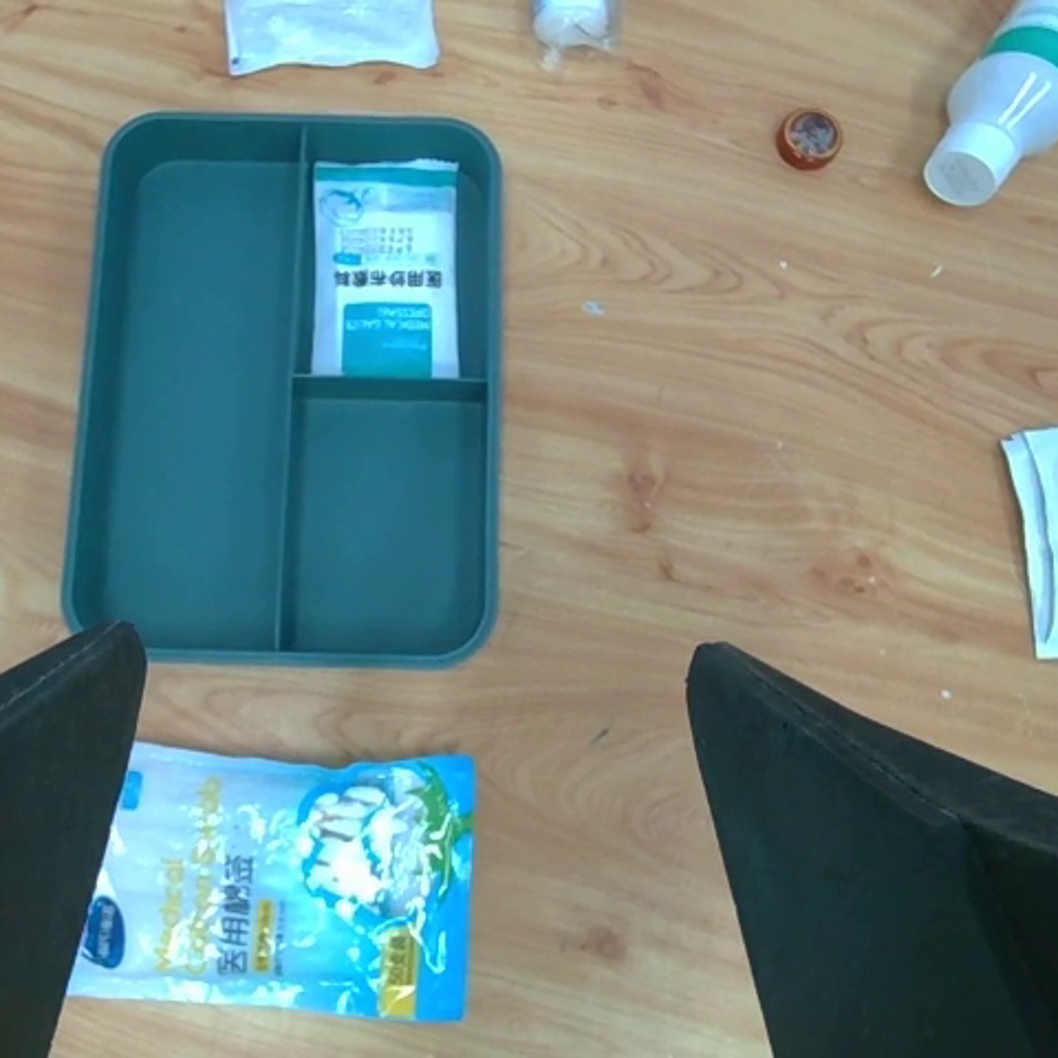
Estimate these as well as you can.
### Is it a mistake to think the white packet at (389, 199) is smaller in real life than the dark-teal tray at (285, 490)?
No.

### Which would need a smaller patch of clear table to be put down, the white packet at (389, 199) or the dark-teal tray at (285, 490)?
The white packet.

